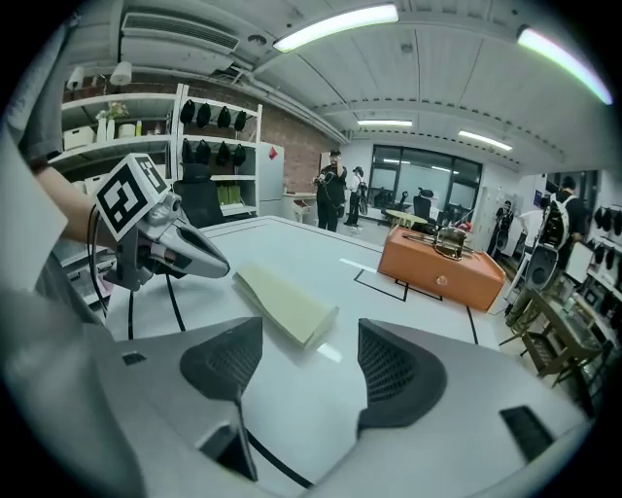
The case at pixel [284, 304] is at a depth of 16.6 centimeters.
Point [219, 139] is at a depth of 125.3 centimeters.
Point [193, 131] is at a depth of 136.3 centimeters.
Point [288, 380] is at a depth of 10.9 centimeters.
Point [422, 169] is at a depth of 357.5 centimeters.
Point [426, 142] is at a depth of 313.5 centimeters.
